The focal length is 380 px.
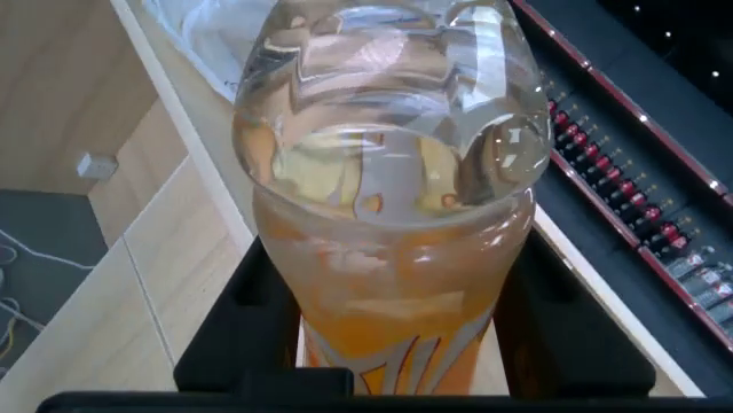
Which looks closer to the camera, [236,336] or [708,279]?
[236,336]

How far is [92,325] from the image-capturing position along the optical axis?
0.438 m

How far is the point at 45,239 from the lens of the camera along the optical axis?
1135 millimetres

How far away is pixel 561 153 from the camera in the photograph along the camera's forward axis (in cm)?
187.7

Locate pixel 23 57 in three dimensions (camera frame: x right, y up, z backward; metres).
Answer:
(-0.837, 0.358, -0.907)

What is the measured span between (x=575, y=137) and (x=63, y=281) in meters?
2.167

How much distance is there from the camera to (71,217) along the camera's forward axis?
1.241m

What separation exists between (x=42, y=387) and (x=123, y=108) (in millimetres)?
891

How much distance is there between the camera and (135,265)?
1.284 feet

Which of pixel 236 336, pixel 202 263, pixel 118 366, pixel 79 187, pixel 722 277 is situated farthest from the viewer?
pixel 722 277

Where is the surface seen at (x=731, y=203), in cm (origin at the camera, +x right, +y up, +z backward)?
(151.9, 0.3, -154.1)

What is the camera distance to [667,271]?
166.0cm

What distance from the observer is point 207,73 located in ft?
1.346

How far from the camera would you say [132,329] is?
1.289 ft

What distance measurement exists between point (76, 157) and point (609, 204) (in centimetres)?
219.4

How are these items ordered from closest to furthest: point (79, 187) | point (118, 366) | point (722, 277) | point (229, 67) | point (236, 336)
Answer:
point (236, 336)
point (118, 366)
point (229, 67)
point (79, 187)
point (722, 277)

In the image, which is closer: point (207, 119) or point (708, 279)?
point (207, 119)

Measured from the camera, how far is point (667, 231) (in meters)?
1.663

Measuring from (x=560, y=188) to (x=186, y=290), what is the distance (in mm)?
2054

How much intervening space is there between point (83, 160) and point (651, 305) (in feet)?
8.028

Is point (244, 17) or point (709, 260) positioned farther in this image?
point (709, 260)

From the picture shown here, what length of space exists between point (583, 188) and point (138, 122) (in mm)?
1927

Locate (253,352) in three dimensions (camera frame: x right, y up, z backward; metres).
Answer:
(-0.021, -0.027, -0.069)
